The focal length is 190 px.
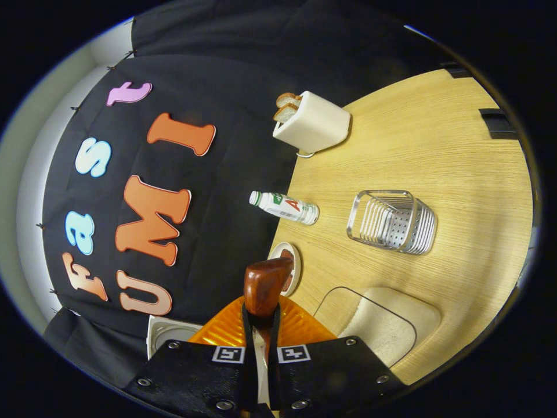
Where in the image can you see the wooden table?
(438, 139)

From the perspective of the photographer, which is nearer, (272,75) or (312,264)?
(312,264)

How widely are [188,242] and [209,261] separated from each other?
0.131 metres

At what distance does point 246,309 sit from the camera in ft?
0.348

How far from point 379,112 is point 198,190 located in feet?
2.247

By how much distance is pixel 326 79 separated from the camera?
65.8 centimetres

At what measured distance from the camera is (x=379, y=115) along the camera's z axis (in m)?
0.334

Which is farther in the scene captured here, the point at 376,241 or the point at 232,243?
the point at 232,243

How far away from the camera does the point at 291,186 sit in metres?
0.708

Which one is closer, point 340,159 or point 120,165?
point 340,159

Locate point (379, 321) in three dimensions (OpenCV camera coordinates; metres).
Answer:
(0.156, 0.187, 0.199)

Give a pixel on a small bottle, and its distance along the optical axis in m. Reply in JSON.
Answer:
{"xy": [286, 208], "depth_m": 0.452}

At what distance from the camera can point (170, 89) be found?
56.6 cm

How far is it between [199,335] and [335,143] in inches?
19.42

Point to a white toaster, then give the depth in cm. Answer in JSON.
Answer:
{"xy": [314, 123], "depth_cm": 38.9}

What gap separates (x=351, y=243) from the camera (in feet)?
1.139

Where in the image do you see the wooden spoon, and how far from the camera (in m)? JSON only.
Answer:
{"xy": [264, 284], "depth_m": 0.099}

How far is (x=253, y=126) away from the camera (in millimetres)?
720

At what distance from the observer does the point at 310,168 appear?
60.3cm

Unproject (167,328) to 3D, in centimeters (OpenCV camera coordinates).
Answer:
(-30.6, 38.7, 35.3)

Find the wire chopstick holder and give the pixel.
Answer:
(392, 222)

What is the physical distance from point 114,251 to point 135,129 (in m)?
0.632

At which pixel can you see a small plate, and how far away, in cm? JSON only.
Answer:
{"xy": [286, 273], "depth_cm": 10.6}
